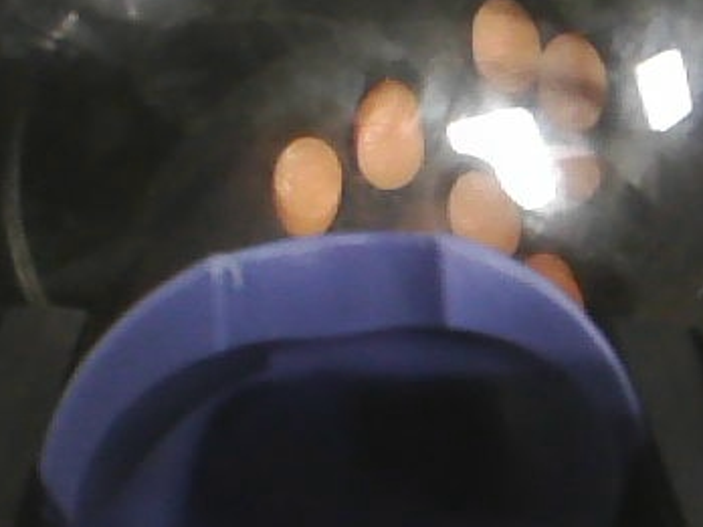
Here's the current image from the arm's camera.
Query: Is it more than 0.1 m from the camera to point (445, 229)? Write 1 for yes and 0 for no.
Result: 1
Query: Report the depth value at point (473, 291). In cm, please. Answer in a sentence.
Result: The estimated depth of point (473, 291) from the camera is 7.8 cm.
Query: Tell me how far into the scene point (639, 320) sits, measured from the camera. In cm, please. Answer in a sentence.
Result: Along the camera's viewing axis, point (639, 320) is 10.5 cm out.
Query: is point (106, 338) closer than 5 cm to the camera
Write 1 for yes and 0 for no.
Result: 0
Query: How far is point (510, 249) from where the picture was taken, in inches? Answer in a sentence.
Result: Point (510, 249) lies at roughly 7.8 in from the camera.
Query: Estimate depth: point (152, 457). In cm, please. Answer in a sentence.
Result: The range from the camera to point (152, 457) is 8.1 cm.
